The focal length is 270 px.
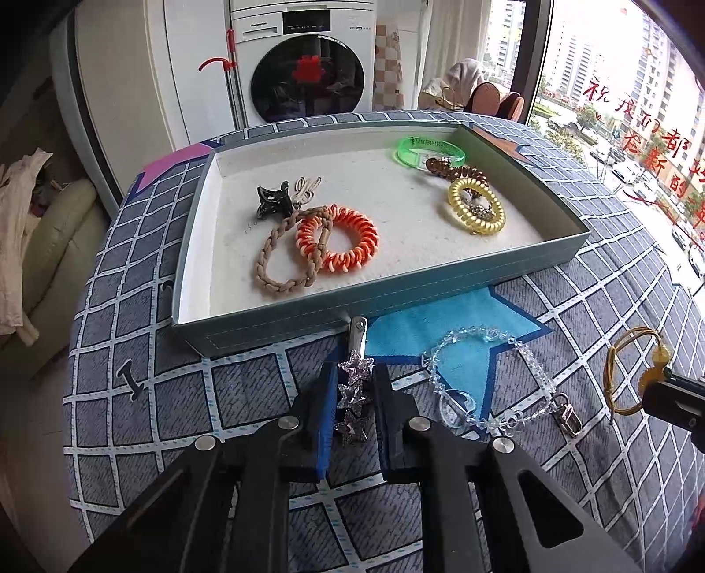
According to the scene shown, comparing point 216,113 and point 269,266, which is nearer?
point 269,266

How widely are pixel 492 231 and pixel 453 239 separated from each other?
0.037m

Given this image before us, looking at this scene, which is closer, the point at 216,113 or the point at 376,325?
the point at 376,325

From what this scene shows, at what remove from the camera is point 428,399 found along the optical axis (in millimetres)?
118

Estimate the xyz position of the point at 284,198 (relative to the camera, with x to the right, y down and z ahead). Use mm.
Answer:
(-53, -77, 188)

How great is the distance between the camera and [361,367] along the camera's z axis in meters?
0.111

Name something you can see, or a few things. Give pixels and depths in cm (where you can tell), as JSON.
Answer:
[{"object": "star hair clip", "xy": [355, 388], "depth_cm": 10.6}, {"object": "clear bead bracelet", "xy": [485, 379]}, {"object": "brown coil tie", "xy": [458, 166]}, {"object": "tray", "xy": [441, 287]}, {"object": "green bangle", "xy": [430, 150]}]

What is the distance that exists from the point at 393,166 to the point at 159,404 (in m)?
0.281

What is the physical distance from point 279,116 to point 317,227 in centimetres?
102.4

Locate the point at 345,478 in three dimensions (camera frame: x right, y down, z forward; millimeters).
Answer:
(-4, 75, 98)

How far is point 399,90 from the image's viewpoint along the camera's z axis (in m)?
0.993

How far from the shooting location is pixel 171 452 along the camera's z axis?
0.095m

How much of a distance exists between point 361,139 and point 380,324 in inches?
8.79

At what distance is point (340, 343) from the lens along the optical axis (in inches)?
5.46

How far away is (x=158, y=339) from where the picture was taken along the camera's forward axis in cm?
13.3

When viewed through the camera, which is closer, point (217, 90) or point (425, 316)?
point (425, 316)

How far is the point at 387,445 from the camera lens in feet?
0.222

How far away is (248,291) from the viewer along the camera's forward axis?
6.18 inches
